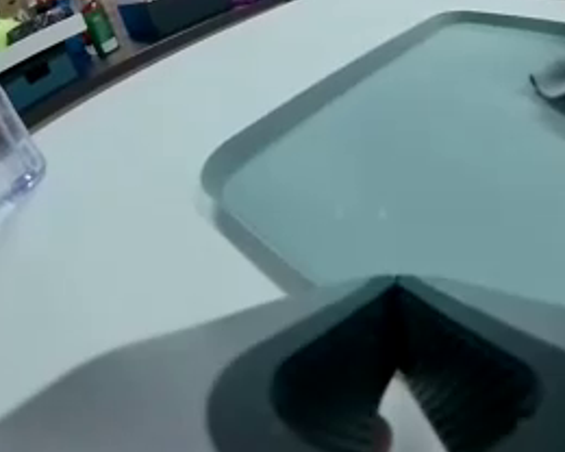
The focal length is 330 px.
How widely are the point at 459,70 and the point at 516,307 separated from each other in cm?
22.5

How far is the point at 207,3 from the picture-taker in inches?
24.22

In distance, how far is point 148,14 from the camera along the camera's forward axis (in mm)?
579

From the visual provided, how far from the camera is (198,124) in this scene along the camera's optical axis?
0.905 ft

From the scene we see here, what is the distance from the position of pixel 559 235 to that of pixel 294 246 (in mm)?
125

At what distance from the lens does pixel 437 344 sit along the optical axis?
8.6 cm

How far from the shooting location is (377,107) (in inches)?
8.67

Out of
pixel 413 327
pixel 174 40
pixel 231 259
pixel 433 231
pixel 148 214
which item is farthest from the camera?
pixel 174 40

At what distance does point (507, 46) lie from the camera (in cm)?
22.3

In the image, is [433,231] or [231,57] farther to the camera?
[231,57]

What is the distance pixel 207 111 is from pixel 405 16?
27.6cm

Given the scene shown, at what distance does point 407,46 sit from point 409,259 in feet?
0.778

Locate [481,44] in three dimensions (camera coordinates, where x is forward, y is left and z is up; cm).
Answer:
(23.8, -18.7, 16.7)

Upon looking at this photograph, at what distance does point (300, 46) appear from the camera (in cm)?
34.1

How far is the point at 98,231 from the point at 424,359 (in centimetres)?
20.6

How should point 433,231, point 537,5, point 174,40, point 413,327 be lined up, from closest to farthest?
point 413,327 → point 433,231 → point 537,5 → point 174,40

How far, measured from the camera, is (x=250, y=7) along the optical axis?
636 mm

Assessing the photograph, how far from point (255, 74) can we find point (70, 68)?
452mm

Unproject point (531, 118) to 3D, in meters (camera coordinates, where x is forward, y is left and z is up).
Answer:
(0.163, -0.159, 0.061)

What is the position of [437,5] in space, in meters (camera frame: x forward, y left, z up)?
(0.337, -0.203, 0.293)

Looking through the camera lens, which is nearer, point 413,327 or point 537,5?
point 413,327

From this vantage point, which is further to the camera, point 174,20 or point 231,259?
point 174,20

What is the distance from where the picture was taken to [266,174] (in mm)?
208
